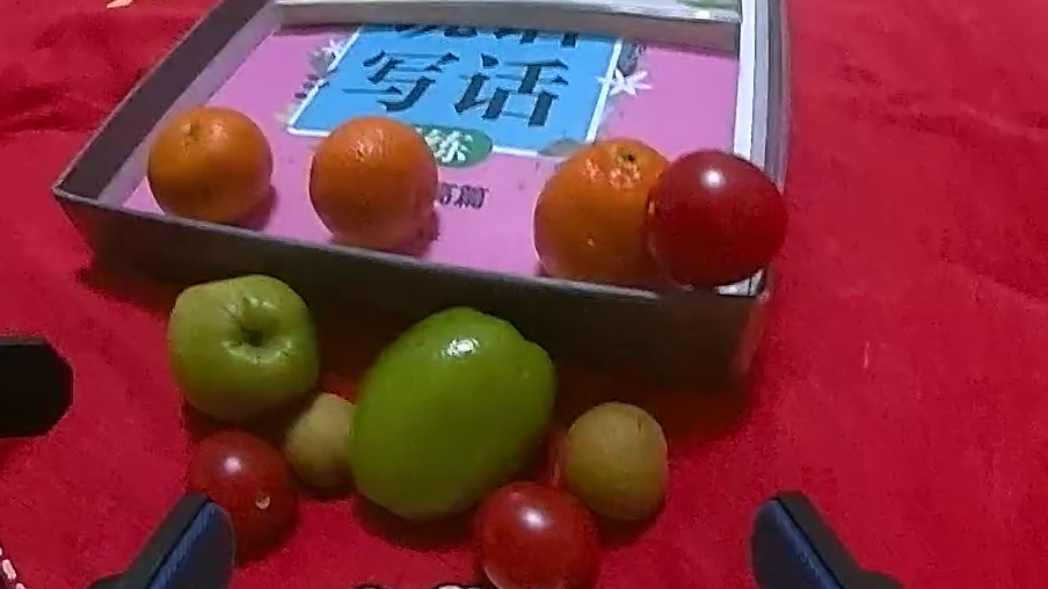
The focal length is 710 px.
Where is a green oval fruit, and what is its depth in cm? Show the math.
Location: (449, 408)
Opposite edges: (377, 507), (518, 330)
Size in the image = √((518 − 377)² + (507 − 330)²) = 226 px
True size ≈ 5.3 cm
Depth = focal length × true size ÷ size in the image = 710 × 5.3 ÷ 226 = 16.7 cm
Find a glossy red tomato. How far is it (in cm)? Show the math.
Location: (715, 217)
Opposite edges: (717, 150), (717, 288)
Size in the image = 288 − 150 = 138 px
True size ≈ 3.0 cm
Depth = focal length × true size ÷ size in the image = 710 × 3.0 ÷ 138 = 15.4 cm
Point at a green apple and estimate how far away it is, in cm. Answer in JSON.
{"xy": [241, 346], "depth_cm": 16.6}
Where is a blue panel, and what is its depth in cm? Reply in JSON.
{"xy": [506, 97], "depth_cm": 24.9}
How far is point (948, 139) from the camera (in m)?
0.209
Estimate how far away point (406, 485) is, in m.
0.157
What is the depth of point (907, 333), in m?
0.170
